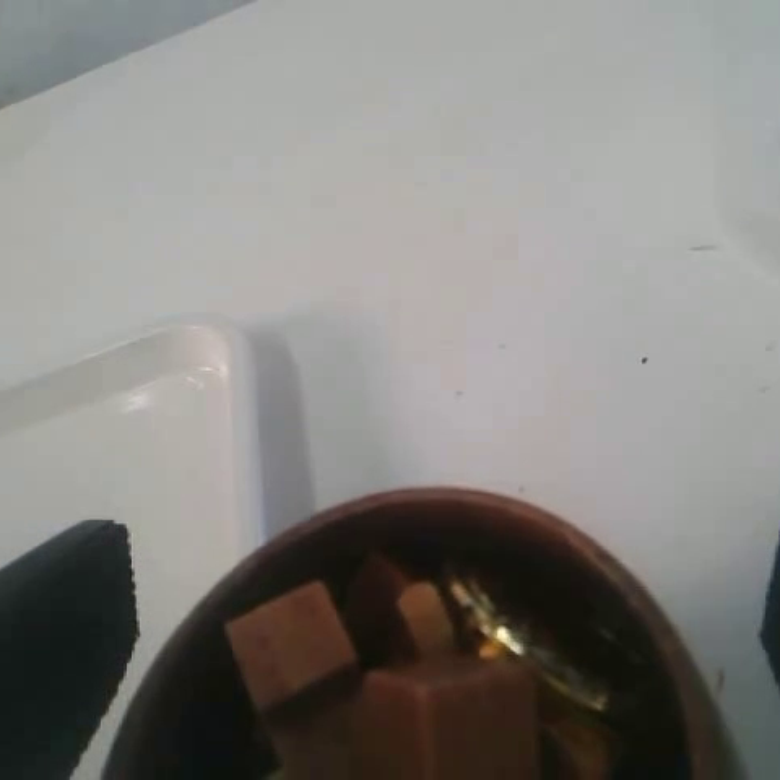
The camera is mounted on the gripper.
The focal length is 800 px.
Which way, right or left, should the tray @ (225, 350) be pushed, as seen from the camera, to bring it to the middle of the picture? right
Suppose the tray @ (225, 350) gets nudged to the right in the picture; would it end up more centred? yes
